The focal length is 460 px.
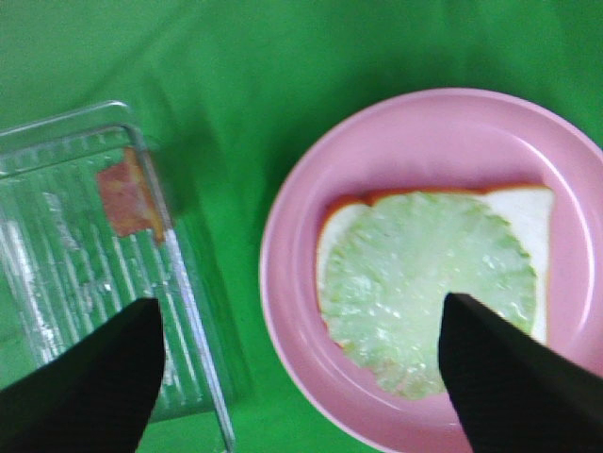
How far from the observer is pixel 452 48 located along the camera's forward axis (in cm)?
27.1

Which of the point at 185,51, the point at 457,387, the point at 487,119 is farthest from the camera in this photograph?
the point at 185,51

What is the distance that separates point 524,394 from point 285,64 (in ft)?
0.758

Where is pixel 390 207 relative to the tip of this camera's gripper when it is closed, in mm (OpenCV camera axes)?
(50, -31, 134)

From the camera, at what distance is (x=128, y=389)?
3.85 inches

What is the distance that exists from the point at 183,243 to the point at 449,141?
171 mm

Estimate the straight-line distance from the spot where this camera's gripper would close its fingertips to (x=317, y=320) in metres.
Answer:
0.164

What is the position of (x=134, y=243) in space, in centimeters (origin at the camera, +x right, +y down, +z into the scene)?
(-10.3, 2.3, 29.1)

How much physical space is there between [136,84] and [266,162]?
0.091m

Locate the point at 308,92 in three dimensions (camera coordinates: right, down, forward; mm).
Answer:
(5, -67, 277)

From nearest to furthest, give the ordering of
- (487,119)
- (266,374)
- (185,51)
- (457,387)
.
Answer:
(457,387), (487,119), (185,51), (266,374)

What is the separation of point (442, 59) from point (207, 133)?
0.475ft

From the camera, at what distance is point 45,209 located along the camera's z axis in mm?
291

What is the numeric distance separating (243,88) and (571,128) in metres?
0.180

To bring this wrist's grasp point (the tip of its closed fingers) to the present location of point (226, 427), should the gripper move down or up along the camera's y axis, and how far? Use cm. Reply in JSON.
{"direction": "down", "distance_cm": 8.8}

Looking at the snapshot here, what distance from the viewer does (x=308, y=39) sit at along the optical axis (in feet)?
0.897

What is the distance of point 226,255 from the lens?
0.290 metres

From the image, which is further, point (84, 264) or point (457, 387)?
point (84, 264)

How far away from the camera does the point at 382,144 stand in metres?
0.266

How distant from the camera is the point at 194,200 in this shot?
0.287 m

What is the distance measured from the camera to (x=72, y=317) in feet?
0.978

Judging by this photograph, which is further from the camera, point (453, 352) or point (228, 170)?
point (228, 170)

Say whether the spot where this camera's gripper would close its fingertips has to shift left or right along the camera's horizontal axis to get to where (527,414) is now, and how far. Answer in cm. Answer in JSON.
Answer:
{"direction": "right", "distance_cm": 3.9}

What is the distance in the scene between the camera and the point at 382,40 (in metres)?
0.272

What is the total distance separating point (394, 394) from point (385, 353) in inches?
1.05

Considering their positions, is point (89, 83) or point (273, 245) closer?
point (273, 245)

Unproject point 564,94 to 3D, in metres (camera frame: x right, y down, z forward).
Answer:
(0.154, -0.064, 0.272)
